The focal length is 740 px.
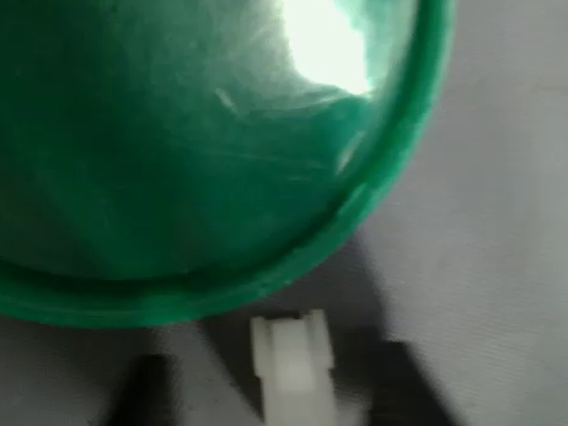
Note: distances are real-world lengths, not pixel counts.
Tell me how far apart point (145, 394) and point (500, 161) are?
6.8cm

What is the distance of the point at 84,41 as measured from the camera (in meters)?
0.10

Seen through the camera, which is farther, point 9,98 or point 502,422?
point 502,422

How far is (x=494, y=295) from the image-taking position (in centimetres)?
11.9

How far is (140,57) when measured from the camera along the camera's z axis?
97 mm

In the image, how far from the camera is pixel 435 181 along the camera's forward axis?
110mm

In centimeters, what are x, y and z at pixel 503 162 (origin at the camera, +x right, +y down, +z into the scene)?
(3.1, -0.7, 10.9)

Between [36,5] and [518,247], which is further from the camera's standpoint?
[518,247]

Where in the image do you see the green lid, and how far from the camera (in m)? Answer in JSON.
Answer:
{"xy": [102, 91], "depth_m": 0.099}

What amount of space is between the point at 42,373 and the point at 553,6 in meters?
0.09

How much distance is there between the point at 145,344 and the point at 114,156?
34 mm

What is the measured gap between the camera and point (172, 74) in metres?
0.10

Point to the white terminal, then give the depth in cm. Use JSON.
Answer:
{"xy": [295, 422], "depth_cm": 10.0}

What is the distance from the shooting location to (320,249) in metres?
0.11

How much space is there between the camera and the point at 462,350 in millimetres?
124

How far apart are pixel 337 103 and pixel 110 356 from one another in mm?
56

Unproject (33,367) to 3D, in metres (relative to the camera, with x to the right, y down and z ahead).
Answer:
(-0.041, 0.025, 0.121)

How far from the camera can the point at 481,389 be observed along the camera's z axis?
0.13m
